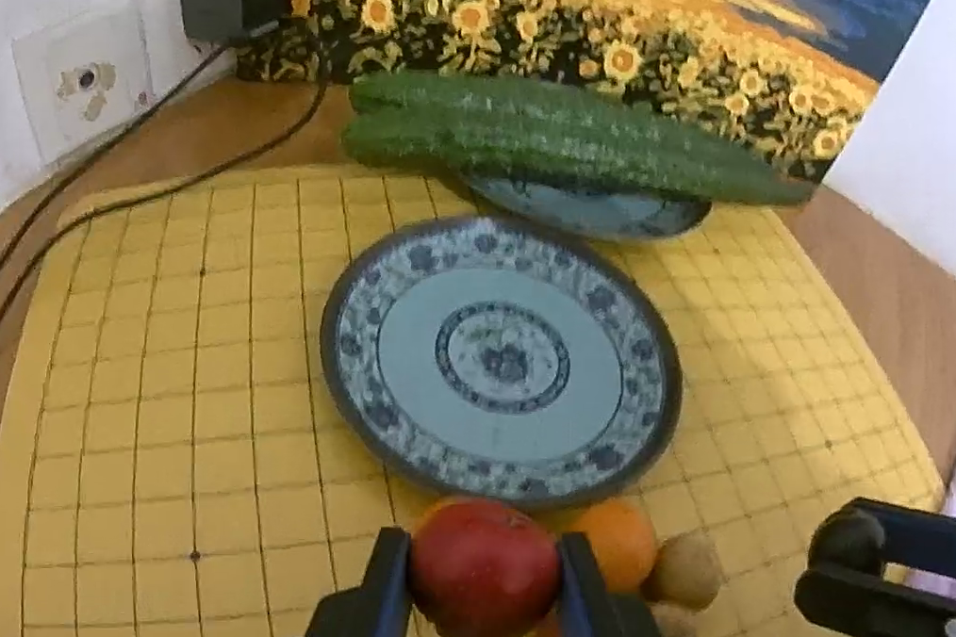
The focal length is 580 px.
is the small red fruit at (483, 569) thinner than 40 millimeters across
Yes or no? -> Yes
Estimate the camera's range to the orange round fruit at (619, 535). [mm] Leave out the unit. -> 173
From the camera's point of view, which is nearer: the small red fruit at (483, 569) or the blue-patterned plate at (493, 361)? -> small red fruit
